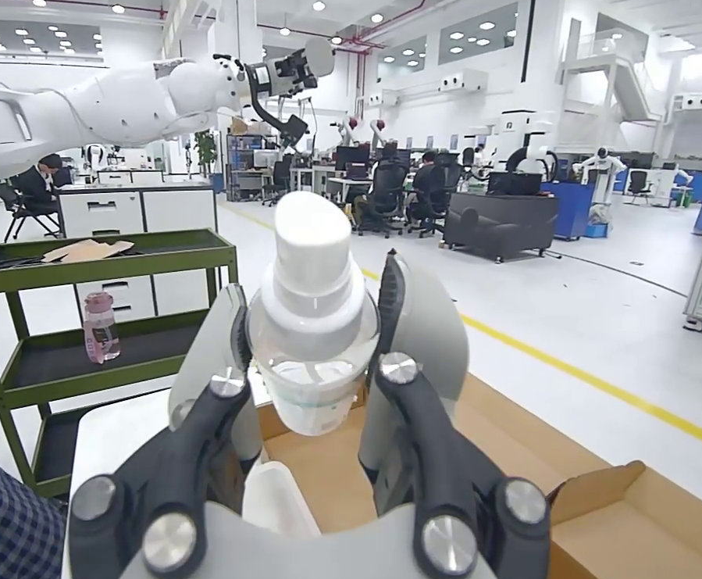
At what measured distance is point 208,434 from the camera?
0.07 metres

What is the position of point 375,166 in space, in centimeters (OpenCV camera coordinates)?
(27.7, -157.0, 473.5)

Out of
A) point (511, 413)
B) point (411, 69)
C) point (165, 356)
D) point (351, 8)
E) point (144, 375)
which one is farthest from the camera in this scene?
point (411, 69)

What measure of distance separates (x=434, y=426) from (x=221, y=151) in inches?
274.67

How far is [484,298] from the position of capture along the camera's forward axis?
106.95 inches

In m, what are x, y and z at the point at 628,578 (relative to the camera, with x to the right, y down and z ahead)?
(0.265, 0.275, 0.345)

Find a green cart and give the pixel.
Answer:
[100, 273]

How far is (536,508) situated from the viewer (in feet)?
0.22

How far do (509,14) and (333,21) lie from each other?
289.2 centimetres

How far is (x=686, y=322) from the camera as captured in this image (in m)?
2.35

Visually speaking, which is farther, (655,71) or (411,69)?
(411,69)

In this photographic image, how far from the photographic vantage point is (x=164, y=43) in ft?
19.87

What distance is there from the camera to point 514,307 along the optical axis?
2563 millimetres

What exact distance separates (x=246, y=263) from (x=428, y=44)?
17.314 ft

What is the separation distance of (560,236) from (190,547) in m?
4.77

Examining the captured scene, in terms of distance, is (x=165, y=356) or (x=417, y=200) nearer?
(x=165, y=356)

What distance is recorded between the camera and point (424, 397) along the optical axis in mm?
85

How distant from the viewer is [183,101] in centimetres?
55.4

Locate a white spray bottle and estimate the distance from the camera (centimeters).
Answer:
(309, 327), 9.3 centimeters
